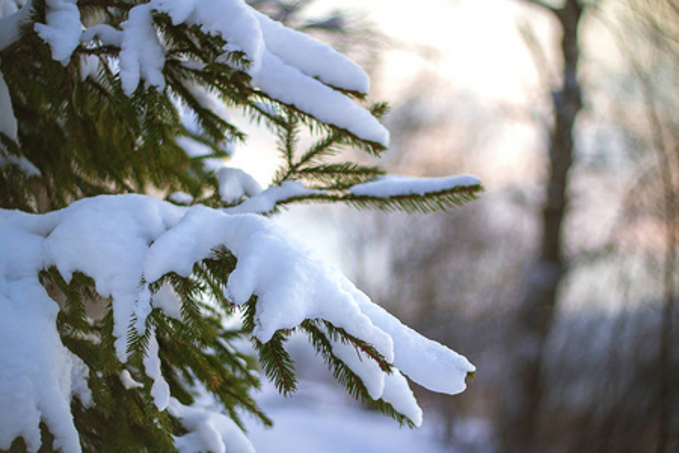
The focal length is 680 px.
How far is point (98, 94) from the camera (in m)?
0.692
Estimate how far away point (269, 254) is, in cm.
46.6
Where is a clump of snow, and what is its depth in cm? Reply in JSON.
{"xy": [412, 184], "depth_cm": 62.7}
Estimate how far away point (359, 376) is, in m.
0.467
